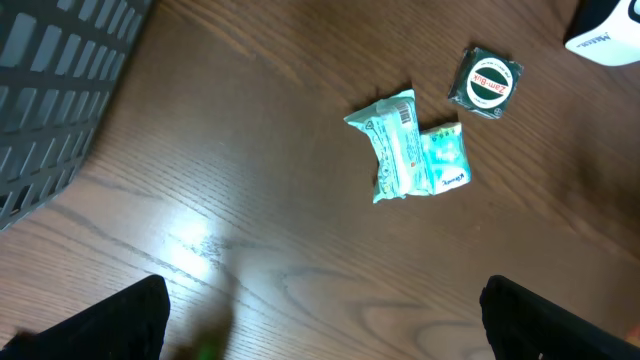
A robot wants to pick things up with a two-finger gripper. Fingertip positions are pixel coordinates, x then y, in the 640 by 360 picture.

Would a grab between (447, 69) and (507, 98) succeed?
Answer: Yes

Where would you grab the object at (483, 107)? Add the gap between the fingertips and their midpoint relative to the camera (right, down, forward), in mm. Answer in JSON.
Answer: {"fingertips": [[449, 109], [475, 43]], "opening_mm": 80, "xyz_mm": [165, -122, 381]}

